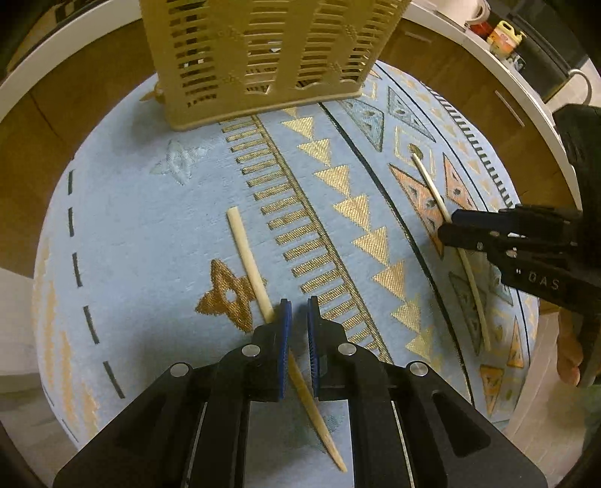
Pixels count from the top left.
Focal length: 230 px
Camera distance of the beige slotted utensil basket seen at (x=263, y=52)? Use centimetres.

Its depth is about 11.0 centimetres.

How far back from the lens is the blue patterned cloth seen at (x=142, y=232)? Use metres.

I'd estimate 0.123 metres.

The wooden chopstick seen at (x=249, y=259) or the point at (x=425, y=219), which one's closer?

The wooden chopstick seen at (x=249, y=259) is closest.

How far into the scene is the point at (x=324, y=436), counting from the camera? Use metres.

Close to 0.112 metres.

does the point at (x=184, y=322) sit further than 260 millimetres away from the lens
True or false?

false

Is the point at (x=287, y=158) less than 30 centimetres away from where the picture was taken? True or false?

true

